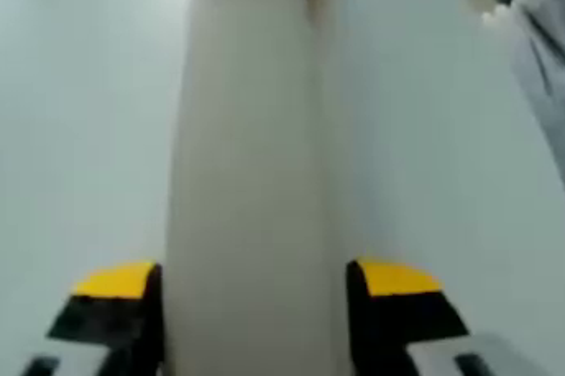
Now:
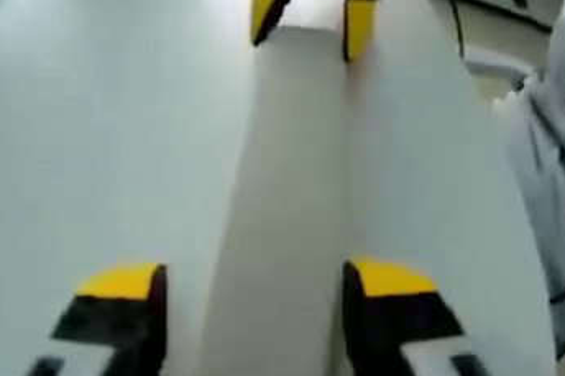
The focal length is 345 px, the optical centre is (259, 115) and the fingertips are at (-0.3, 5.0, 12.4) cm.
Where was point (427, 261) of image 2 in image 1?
[436, 225]
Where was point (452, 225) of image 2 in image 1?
[466, 174]
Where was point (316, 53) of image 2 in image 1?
out of view
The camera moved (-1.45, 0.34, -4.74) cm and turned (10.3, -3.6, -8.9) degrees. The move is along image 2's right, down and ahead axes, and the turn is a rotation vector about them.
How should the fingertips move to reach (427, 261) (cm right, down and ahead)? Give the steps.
Same point in image 1: (436, 225)
Lens distortion: large, but it mostly cancels out here
Without the rotation = (436, 225) rotated by (-10.3, 3.6, 8.9) degrees = (455, 336)
Disparity in y = 336 − 261 = 75 px
Pixels from centre = 336 − 115 = 221 px
Depth = (focal length × move down − pixels from centre × move ahead) / disparity = (345 × 0.34 − 221 × (-4.74)) / 75 = (117.3 − (-1047.54)) / 75 = 1164.84 / 75 = 15.5 cm
Right of the camera ≈ 8.9 cm
Down from the camera ≈ 7.8 cm
Offset = (right, down, depth) − fingertips = (8.9, 7.8, 15.5) − (-0.3, 5.0, 12.4) = (9.2, 2.8, 3.1) cm
If I closed now, would that point be between the fingertips? no
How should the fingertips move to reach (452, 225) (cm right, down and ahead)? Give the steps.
Same point in image 1: (466, 174)
Lens distortion: too large to triangulate
Estimated depth ≈ 17.8 cm
Right of the camera ≈ 11.8 cm
Down from the camera ≈ 6.7 cm
Offset = (right, down, depth) − fingertips = (11.8, 6.7, 17.8) − (-0.3, 5.0, 12.4) = (12.1, 1.7, 5.4) cm
If I closed now, would that point be between the fingertips? no
